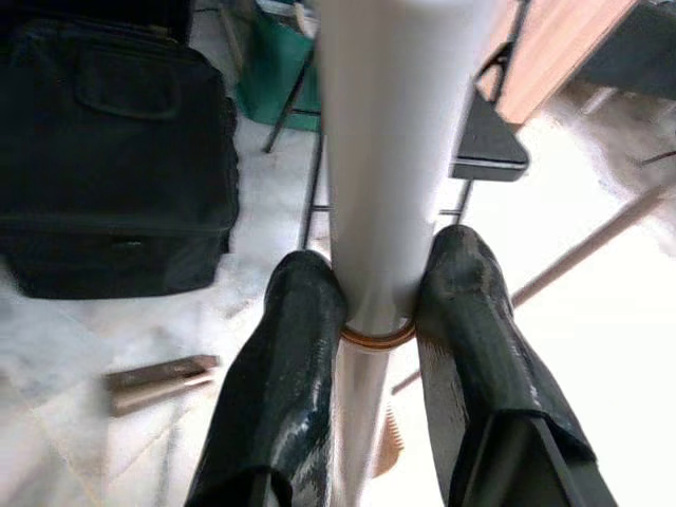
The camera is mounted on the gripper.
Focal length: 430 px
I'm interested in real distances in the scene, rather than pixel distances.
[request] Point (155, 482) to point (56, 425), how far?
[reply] roughly 0.183 m
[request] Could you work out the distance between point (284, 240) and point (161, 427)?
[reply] roughly 0.492 m
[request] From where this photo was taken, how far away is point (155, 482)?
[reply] roughly 0.693 m
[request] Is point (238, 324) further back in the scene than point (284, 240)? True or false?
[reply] false
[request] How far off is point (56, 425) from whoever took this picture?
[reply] roughly 0.690 m
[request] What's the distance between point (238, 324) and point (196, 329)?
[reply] roughly 0.082 m
